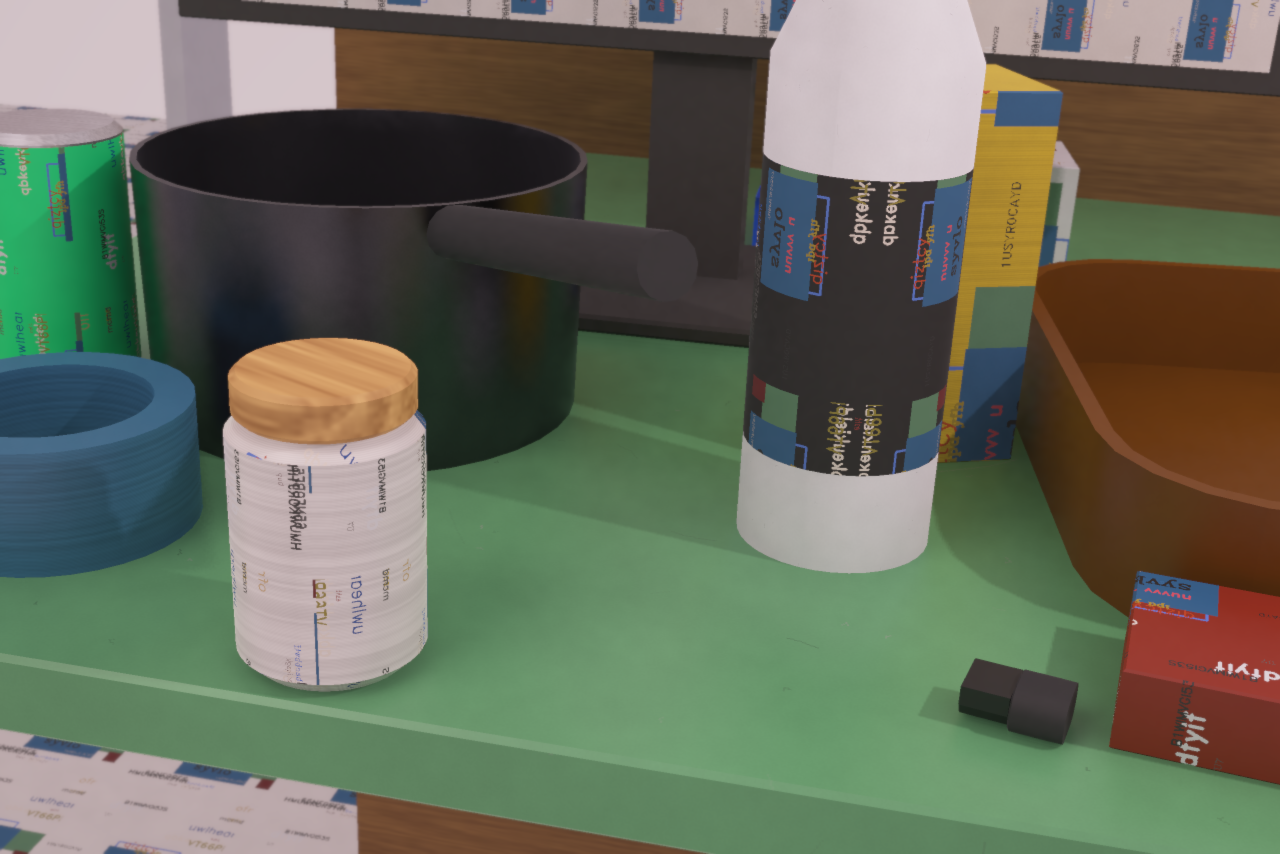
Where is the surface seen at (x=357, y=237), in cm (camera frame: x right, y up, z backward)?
(-11.0, 7.4, -61.8)

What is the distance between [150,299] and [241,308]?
65 mm

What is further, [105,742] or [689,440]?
[689,440]

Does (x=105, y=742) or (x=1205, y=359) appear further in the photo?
(x=1205, y=359)

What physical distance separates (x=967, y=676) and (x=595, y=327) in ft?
1.26

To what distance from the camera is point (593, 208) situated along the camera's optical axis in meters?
1.09

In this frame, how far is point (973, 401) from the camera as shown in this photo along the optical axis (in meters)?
0.69

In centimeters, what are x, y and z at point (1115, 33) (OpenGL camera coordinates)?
(24.5, 20.3, -81.5)

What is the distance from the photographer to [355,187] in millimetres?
806

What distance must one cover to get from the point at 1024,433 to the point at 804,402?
18.7 cm

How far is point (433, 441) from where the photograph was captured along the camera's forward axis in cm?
66.2

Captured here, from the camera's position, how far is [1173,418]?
2.472 ft

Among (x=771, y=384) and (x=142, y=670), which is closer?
(x=142, y=670)

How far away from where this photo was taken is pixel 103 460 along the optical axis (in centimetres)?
56.0

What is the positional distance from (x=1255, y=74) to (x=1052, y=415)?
26.9cm

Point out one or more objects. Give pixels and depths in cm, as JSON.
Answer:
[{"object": "can", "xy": [65, 235], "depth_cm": 69.3}, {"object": "monitor", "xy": [723, 85], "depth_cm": 87.2}]

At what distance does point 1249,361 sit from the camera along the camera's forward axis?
2.691 ft

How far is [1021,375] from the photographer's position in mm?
689
